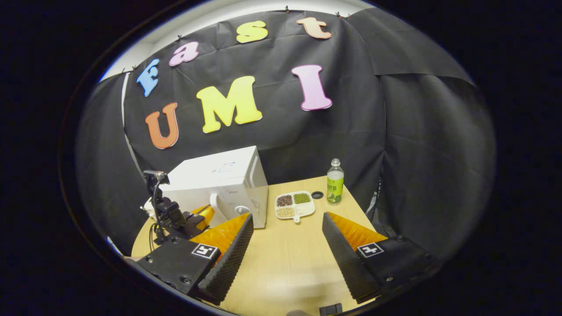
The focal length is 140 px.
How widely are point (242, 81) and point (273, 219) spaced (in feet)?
2.68

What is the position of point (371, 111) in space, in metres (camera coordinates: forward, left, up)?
(0.685, -0.540, 0.349)

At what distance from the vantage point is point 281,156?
0.83 m

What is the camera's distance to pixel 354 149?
2.634 ft

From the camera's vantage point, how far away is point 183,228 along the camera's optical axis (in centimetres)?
21.3

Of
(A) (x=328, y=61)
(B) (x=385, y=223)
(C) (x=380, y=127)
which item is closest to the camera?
(A) (x=328, y=61)

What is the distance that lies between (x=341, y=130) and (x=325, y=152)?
18.2 centimetres

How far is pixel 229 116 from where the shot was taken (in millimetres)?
733

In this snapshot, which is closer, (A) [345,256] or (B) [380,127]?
(A) [345,256]

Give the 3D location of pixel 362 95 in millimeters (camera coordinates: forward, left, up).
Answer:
(649, -476, 450)

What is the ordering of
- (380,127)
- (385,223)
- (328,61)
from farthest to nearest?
(385,223) > (380,127) > (328,61)

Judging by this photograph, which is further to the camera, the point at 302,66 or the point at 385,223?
the point at 385,223

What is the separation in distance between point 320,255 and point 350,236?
0.35 meters

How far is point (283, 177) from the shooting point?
89.6cm

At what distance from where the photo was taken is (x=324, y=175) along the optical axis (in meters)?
0.89

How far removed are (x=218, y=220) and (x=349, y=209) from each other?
0.48 metres

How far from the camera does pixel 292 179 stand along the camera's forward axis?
903 millimetres

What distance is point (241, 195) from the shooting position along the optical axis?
37.8cm

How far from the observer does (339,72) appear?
23.79 inches

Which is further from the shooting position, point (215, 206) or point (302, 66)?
point (302, 66)

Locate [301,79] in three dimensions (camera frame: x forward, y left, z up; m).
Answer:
(0.641, -0.099, 0.508)

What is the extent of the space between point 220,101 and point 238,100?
11.1 cm

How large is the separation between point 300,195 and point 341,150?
1.385ft
